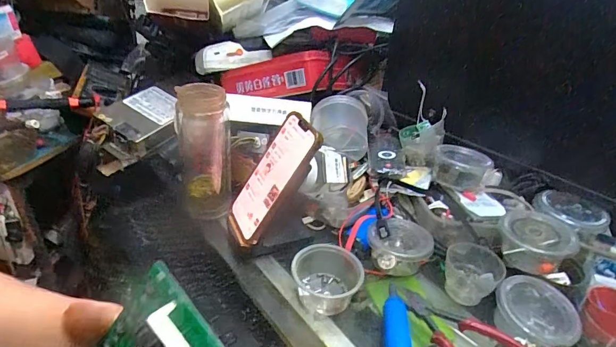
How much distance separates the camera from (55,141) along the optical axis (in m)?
0.700

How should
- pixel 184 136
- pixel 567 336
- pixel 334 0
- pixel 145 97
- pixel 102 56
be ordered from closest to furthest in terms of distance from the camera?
pixel 567 336, pixel 184 136, pixel 334 0, pixel 145 97, pixel 102 56

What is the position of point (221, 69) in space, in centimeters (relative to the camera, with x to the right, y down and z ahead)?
(-14.4, -17.2, 64.7)

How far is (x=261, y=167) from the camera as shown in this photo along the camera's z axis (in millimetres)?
494

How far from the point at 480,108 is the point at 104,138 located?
615 mm

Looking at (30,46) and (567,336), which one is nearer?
(567,336)

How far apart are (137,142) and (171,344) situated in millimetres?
485

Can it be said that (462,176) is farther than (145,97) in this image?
No

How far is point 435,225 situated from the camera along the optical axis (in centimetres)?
50.2

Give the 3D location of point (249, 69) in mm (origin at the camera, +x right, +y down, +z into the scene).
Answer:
(-93, -165, 623)

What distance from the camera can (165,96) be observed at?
0.671 metres

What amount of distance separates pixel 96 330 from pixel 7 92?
62.1 centimetres

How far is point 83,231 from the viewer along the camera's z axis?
668mm

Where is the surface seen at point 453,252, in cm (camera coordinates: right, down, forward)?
(18.6, 10.0, 49.8)

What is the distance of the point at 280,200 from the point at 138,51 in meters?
0.544

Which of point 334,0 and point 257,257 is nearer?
point 257,257

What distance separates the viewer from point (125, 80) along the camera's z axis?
33.15 inches

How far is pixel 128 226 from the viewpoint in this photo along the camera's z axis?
0.670 m

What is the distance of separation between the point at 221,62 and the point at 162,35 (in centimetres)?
15.6

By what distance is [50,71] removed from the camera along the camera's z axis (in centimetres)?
77.6

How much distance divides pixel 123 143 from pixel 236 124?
18.7 cm

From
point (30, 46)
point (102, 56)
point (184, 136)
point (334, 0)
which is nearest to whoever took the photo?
point (184, 136)

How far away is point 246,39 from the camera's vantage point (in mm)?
659
